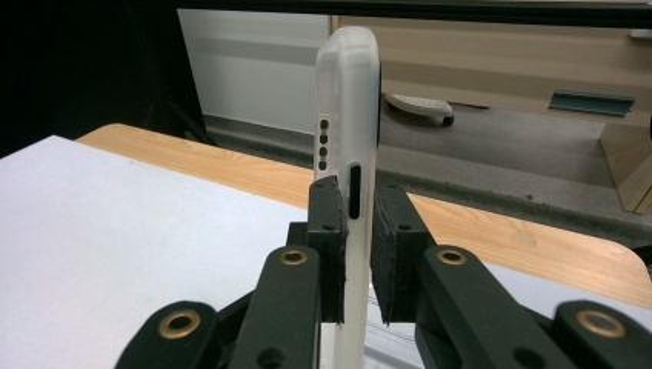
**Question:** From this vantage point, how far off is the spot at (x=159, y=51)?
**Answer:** Approximately 136.5 cm

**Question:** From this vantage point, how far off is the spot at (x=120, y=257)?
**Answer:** Approximately 32.7 cm

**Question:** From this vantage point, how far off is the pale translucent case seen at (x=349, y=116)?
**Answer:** Approximately 8.9 cm

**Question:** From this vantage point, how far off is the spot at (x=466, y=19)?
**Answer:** Approximately 81.2 cm

